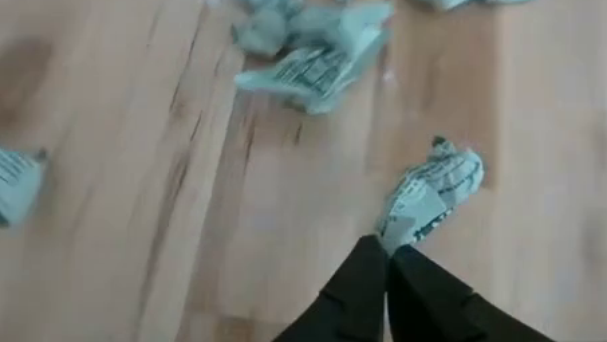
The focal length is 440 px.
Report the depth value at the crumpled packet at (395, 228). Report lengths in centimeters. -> 12.7
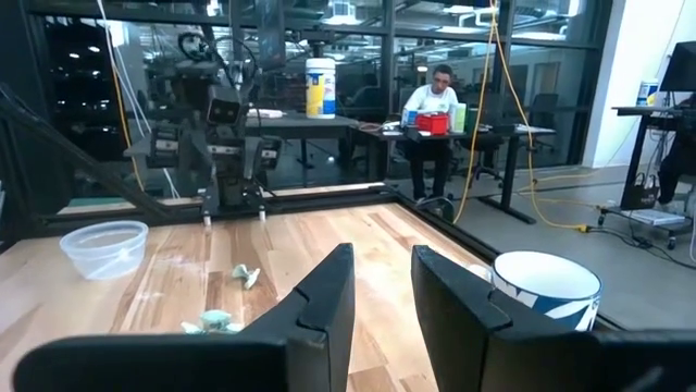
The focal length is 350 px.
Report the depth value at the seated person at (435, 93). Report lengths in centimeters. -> 278.1
